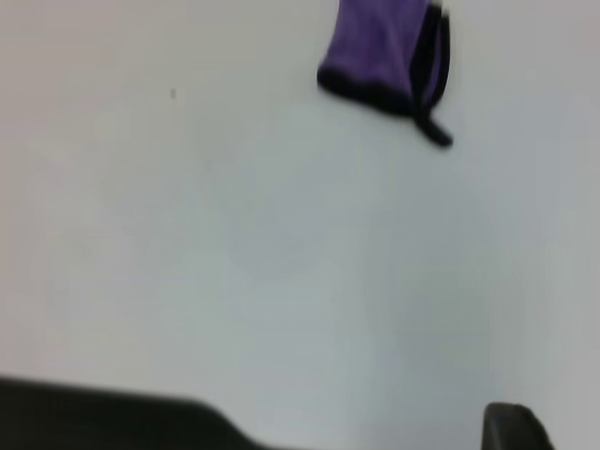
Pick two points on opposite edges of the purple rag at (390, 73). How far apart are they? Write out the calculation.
Actual span ≈ 10.5 cm
Edges: (318, 73), (447, 73)
Span in pixels = 447 - 318 = 129 px
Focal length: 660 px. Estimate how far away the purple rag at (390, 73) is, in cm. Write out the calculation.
Distance from the camera = focal length · actual span / span in pixels = 660 · 10.5 / 129 = 53.7 cm
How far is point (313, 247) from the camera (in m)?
0.502
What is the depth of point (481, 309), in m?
0.484
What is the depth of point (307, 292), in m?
0.489
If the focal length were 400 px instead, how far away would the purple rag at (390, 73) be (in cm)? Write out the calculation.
Distance from the camera = focal length · actual span / span in pixels = 400 · 10.5 / 129 = 32.6 cm
